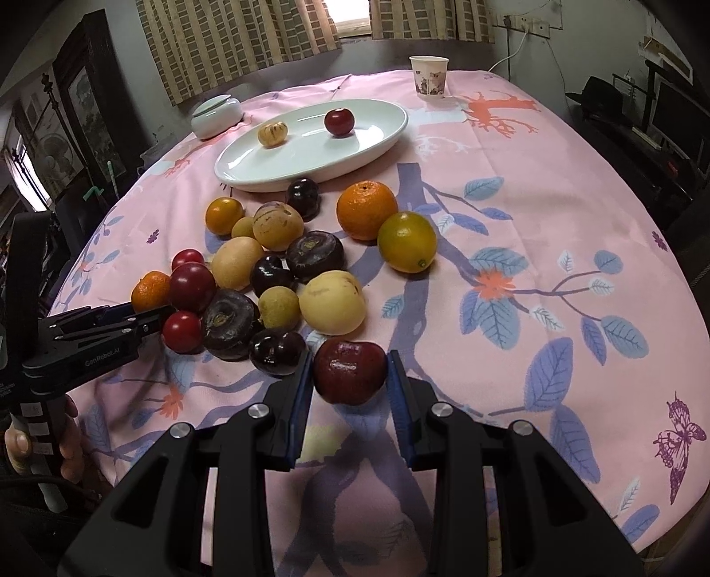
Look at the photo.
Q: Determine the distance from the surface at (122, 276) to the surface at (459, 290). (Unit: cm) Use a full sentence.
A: As the crow flies, the surface at (122, 276) to the surface at (459, 290) is 37.9 centimetres.
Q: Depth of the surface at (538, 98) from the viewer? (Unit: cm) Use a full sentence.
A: The surface at (538, 98) lies at roughly 77.5 centimetres from the camera.
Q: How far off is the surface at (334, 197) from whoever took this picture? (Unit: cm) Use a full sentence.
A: In camera coordinates, the surface at (334, 197) has a depth of 24.7 centimetres.
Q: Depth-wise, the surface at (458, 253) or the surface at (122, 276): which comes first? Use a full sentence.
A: Between the surface at (458, 253) and the surface at (122, 276), the one closer to the camera is the surface at (458, 253).
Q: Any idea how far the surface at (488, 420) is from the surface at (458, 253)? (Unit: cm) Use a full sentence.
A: Going straight from the surface at (488, 420) to the surface at (458, 253) covers 11.4 centimetres.
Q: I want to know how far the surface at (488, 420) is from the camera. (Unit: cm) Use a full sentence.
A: The scene depth at the surface at (488, 420) is 11.0 centimetres.
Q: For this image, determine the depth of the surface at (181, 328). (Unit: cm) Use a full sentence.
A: The surface at (181, 328) lies at roughly 16.1 centimetres from the camera.
